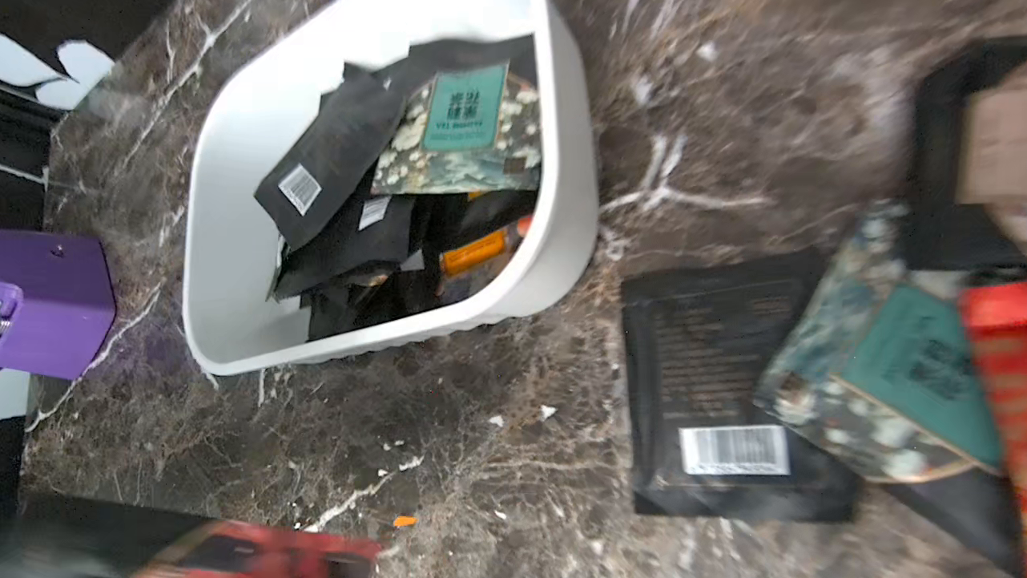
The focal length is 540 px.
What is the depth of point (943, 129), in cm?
17.9
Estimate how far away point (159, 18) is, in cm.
54.4
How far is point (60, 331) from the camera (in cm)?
47.7
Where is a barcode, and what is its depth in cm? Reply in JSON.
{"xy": [723, 450], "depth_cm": 20.3}
